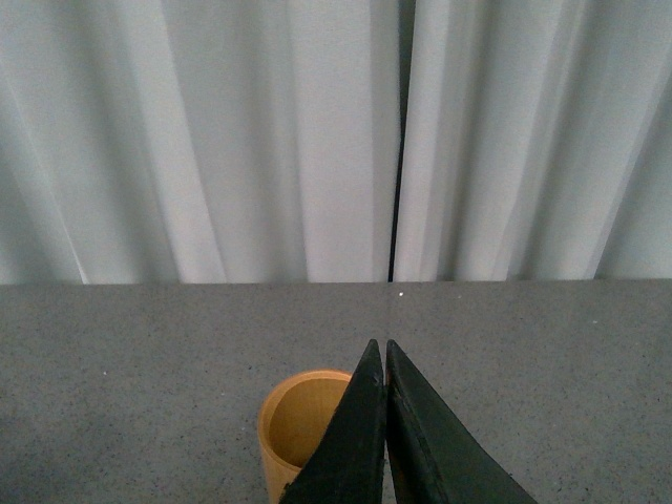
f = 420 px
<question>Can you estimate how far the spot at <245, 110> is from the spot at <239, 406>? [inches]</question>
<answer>Straight line: 13.5 in.</answer>
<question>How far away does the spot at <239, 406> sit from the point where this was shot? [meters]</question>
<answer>Close to 0.428 m.</answer>
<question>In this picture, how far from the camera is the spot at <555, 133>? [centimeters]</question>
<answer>Roughly 53.7 cm from the viewpoint.</answer>
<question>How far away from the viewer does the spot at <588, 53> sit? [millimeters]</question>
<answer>The depth is 489 mm.</answer>
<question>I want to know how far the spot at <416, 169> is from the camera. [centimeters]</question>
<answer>The camera is 52.7 cm from the spot at <416, 169>.</answer>
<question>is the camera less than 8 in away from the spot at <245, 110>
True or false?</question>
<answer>false</answer>
